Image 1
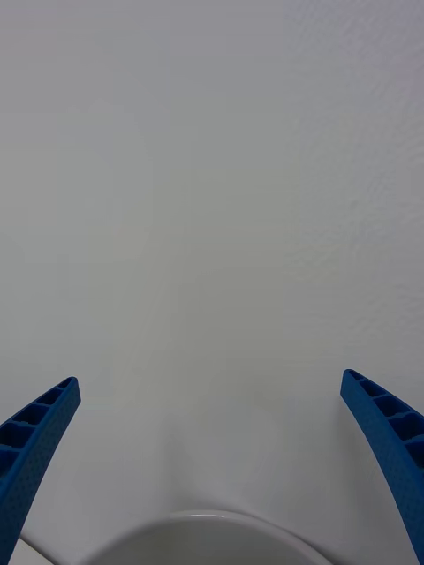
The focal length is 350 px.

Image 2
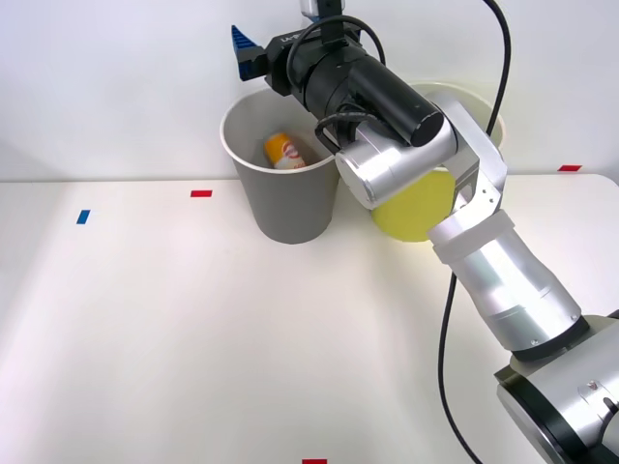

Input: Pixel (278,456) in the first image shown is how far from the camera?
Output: ~18.2 cm.
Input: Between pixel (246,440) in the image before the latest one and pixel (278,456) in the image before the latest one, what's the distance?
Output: ~1.9 cm.
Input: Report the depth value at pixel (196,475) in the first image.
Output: ~21.1 cm.
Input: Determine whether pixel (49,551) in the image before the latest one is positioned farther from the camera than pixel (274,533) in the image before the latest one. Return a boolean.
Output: True
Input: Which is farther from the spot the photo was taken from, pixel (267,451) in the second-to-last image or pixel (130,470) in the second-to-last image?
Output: Pixel (130,470) in the second-to-last image.
